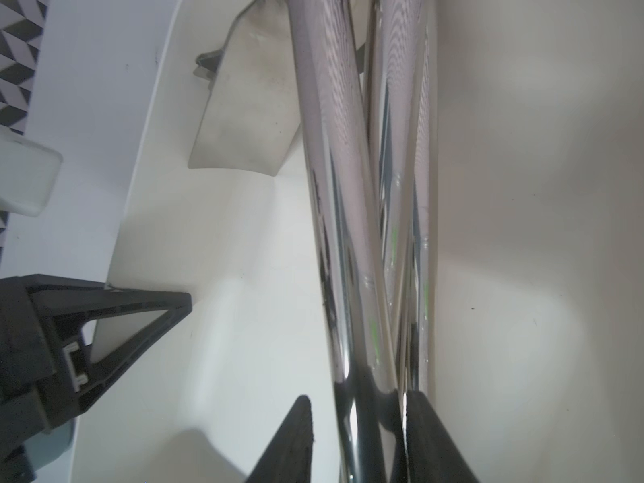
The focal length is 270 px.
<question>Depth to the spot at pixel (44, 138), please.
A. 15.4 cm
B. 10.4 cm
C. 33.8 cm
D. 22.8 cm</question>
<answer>C. 33.8 cm</answer>
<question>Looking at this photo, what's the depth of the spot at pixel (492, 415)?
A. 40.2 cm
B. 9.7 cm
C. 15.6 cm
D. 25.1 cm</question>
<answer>C. 15.6 cm</answer>
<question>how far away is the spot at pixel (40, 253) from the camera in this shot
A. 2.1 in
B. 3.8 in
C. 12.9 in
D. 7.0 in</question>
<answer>C. 12.9 in</answer>
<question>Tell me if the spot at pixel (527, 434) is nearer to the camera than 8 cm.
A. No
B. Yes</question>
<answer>A. No</answer>
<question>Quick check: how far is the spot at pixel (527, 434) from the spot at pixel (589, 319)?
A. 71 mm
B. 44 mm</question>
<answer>A. 71 mm</answer>
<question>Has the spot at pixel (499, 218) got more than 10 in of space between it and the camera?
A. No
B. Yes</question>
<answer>A. No</answer>
